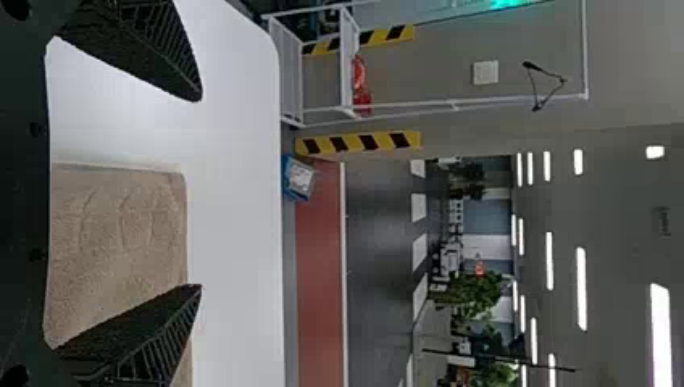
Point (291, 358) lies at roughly 89.4 inches from the camera.
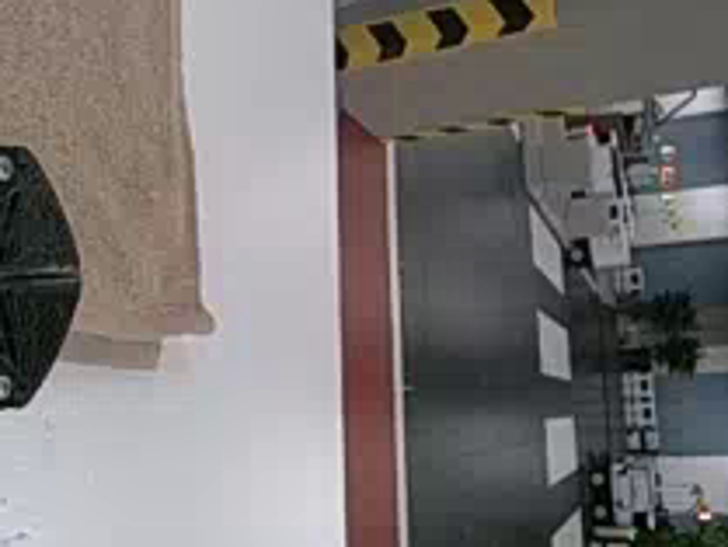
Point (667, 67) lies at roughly 97.9 inches from the camera.
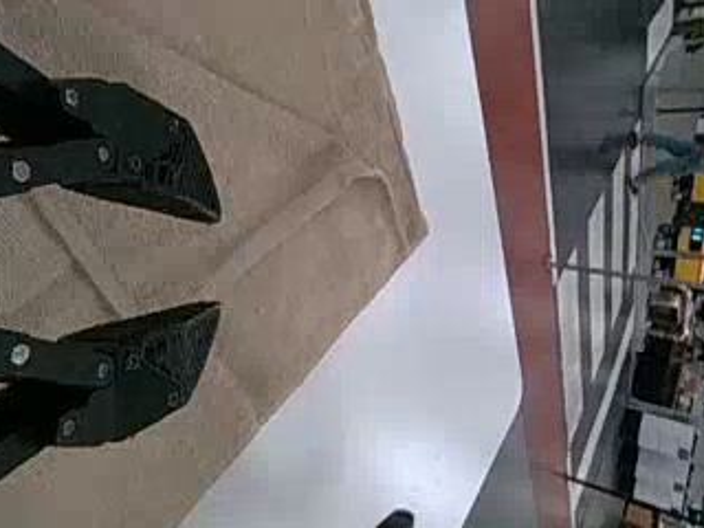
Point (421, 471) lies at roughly 21.8 inches from the camera.
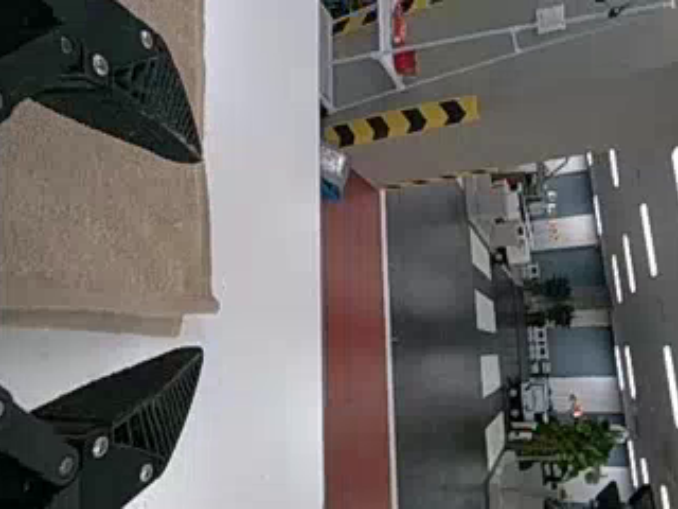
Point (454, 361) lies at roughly 187.3 inches from the camera.
